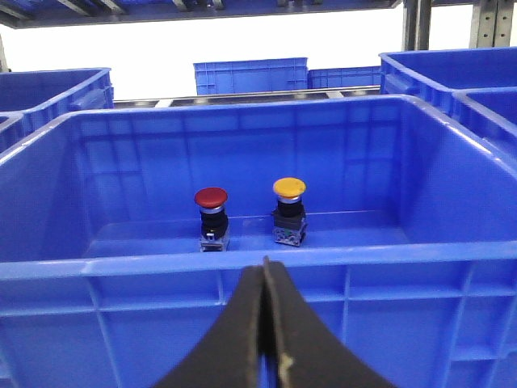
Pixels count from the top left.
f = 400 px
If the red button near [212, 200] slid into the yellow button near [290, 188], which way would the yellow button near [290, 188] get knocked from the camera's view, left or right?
right
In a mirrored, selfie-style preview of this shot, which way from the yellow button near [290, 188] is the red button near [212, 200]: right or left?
right
